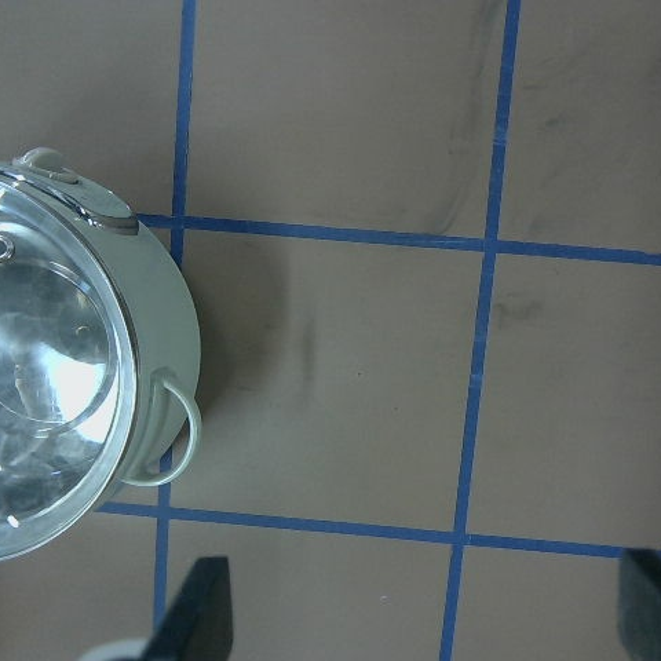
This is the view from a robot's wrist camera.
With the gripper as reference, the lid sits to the left.
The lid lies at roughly 451 mm from the camera.
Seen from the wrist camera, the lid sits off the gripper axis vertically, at 17 mm up.
